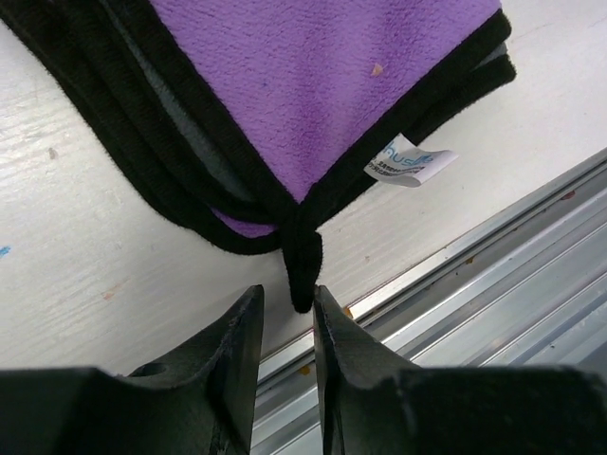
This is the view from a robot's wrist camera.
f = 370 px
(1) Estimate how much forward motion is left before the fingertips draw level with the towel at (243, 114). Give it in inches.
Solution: 1.2 in ahead.
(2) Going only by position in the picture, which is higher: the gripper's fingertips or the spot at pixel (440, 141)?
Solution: The spot at pixel (440, 141) is higher in the picture.
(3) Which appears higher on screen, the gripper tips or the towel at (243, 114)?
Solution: The towel at (243, 114) is higher in the image.
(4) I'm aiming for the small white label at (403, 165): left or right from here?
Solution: That's right.
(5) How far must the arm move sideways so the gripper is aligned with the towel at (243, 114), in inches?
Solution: 0.5 in to the left.
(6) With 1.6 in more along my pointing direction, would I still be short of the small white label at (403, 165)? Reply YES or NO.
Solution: NO
